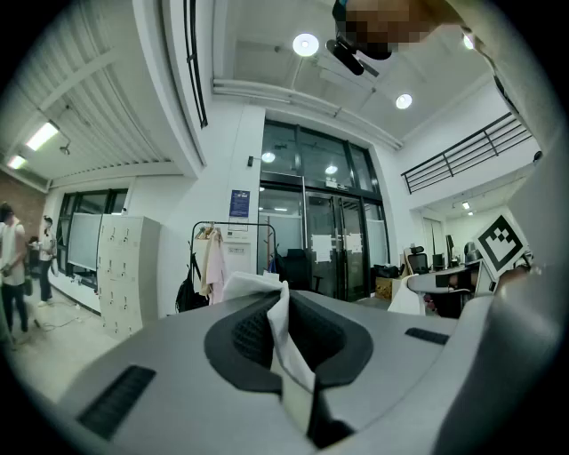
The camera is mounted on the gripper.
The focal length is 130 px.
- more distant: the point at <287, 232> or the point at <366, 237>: The point at <366, 237>
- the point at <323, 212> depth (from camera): 2.94 m
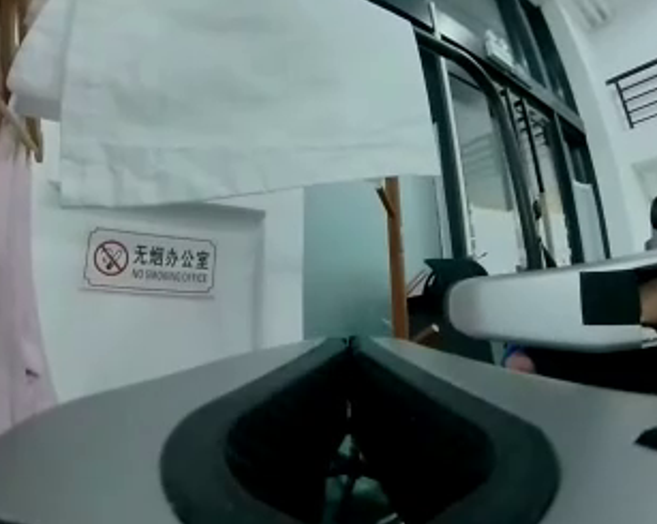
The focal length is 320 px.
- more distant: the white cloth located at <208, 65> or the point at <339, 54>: The point at <339, 54>
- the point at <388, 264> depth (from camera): 1.35 m
